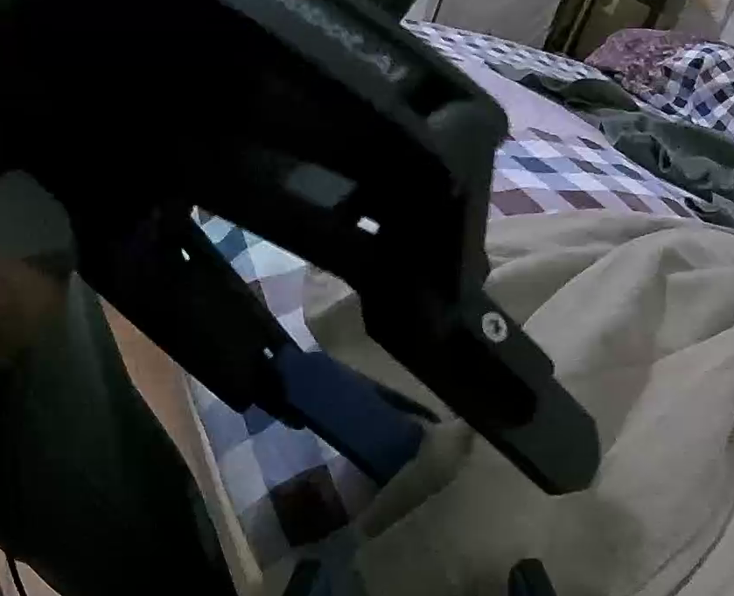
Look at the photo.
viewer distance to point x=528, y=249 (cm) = 22
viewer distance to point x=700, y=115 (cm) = 85
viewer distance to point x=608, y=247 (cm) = 22
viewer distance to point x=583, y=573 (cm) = 12
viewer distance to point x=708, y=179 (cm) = 45
